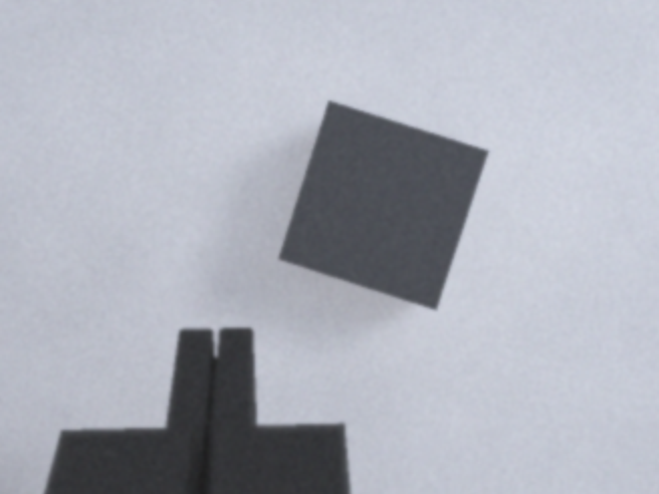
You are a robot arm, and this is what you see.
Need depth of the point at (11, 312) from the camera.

I'd estimate 0.22 m.

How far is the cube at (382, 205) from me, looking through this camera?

It's about 0.18 m away.

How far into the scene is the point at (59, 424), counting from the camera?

About 0.22 m.

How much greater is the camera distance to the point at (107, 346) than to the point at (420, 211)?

The point at (107, 346) is 0.03 m farther back.

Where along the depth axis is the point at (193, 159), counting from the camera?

Looks like 0.21 m.

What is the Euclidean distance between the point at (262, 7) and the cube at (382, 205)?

I'd say 0.06 m.

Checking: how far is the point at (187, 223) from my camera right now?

It's 0.21 m away.

